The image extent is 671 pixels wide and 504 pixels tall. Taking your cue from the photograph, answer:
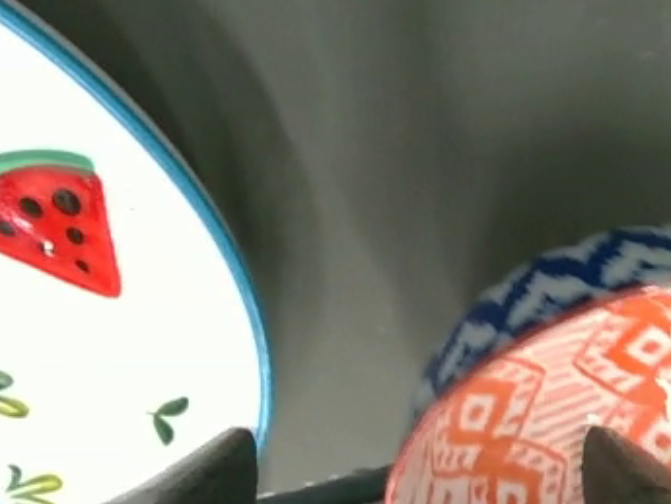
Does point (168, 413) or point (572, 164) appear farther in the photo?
point (168, 413)

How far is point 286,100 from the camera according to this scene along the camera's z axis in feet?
0.524

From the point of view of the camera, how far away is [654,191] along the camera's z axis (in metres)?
0.173

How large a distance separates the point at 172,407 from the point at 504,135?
10.5 centimetres

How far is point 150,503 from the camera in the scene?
0.102 metres

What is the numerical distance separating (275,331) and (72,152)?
0.216 ft

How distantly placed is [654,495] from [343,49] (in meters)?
0.100

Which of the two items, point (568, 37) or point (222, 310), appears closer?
point (568, 37)

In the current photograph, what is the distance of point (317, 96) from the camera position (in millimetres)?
159

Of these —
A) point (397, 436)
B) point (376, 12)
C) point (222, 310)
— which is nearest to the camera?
point (376, 12)

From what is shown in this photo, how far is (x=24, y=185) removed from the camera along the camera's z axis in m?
0.160

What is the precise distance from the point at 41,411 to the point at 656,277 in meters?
0.150

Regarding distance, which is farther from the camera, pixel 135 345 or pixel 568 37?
pixel 135 345

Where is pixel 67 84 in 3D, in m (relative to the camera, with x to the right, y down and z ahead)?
(-0.046, -0.029, 0.144)

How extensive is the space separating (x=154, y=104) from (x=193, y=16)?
0.77 inches

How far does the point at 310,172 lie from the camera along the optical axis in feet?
0.554

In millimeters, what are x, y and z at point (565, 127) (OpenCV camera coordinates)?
(50, -27, 163)

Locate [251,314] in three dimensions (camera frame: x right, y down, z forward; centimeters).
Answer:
(-1.8, 1.4, 17.0)

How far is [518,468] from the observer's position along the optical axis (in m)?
0.193

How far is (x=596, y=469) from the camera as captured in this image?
126 mm

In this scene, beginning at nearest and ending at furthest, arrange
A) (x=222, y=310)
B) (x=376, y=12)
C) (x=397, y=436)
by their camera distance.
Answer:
(x=376, y=12) < (x=222, y=310) < (x=397, y=436)

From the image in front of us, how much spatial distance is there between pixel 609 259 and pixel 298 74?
7.1 centimetres

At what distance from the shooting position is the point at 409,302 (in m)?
0.190
